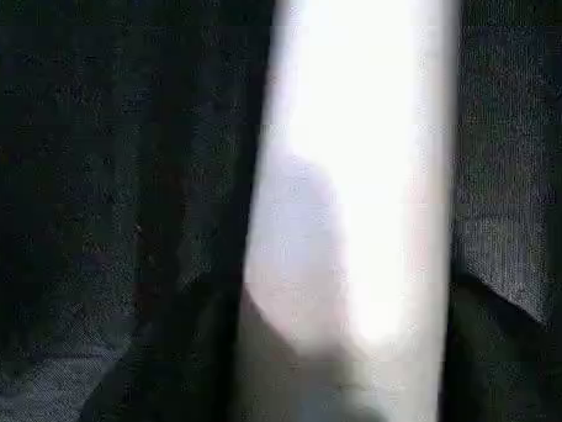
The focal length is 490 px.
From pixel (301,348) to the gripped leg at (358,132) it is 39 millimeters.
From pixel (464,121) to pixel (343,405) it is 78 millimeters.
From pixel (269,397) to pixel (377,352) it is 20 millimeters.
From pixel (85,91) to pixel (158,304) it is 69 millimeters.
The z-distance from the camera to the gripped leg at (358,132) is 88 millimeters.
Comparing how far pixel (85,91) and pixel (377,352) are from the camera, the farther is pixel (85,91).
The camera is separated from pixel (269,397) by 80 millimeters.
